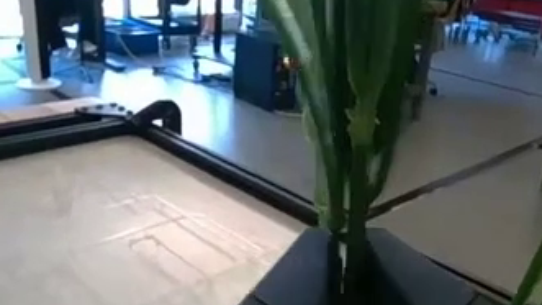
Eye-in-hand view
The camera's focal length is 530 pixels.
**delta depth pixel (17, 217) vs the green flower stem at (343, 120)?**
around 0.38 m

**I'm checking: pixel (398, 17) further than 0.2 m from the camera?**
no

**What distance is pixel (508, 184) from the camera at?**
around 2.72 m

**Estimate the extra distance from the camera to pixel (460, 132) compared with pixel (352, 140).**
around 3.33 m

